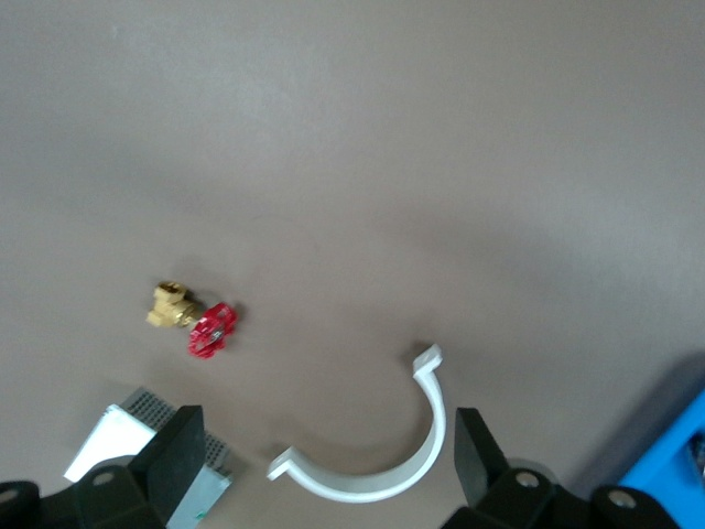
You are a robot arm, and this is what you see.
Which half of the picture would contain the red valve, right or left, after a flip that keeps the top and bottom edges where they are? Right.
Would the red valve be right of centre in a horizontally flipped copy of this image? Yes.
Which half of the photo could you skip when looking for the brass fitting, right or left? Right.
